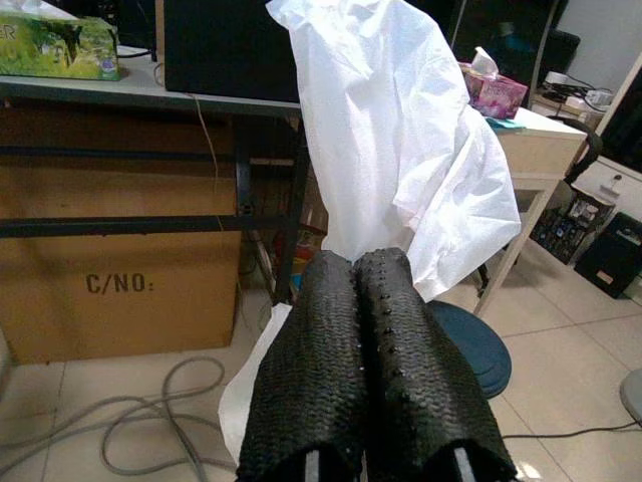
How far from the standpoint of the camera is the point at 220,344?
1.053 meters

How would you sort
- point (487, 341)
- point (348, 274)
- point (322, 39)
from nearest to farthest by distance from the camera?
point (348, 274) < point (322, 39) < point (487, 341)

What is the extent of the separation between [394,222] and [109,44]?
55.4cm

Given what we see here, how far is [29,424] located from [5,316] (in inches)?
8.88

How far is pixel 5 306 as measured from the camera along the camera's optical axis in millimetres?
821

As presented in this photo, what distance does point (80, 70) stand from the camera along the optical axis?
20.15 inches

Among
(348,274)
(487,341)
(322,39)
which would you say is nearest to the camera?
(348,274)

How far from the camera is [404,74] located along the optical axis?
117 millimetres

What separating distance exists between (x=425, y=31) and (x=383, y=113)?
2.8cm

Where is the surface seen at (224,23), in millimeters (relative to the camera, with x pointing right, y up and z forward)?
(-124, 269, 515)

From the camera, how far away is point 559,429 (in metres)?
1.048

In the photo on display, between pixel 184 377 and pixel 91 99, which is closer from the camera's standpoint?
pixel 91 99

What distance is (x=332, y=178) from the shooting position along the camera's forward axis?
0.363 ft

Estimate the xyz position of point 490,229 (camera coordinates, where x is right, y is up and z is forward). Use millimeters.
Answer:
(53, 2, 127)

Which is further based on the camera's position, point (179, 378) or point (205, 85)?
point (179, 378)

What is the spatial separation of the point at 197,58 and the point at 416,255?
0.510 metres

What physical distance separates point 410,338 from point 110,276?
2.982ft

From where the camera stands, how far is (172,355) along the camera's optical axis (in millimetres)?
1009

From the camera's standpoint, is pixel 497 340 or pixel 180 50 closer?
pixel 180 50

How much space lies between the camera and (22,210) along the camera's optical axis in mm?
721

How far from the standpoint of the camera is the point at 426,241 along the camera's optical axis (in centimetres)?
12.0

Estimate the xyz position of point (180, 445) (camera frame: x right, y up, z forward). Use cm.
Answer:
(-29.7, -44.1, 84.4)

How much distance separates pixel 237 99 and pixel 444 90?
49.8 cm
